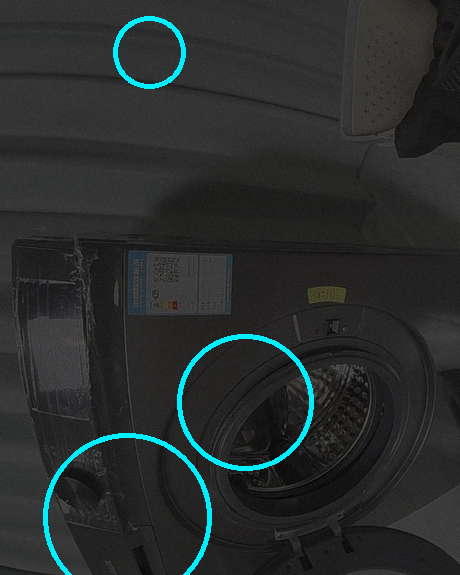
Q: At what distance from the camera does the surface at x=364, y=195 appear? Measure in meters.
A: 0.913 m
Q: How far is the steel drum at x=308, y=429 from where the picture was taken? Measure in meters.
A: 0.736 m
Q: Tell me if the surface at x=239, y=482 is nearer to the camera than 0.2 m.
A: no
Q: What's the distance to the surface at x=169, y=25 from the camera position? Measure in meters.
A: 0.750 m
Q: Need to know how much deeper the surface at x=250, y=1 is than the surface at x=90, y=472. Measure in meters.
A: 0.447 m
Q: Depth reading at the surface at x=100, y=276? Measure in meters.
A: 0.299 m
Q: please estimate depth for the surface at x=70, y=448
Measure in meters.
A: 0.323 m
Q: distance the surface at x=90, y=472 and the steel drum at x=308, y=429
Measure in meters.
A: 0.567 m
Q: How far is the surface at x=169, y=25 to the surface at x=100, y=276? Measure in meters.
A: 0.940 m
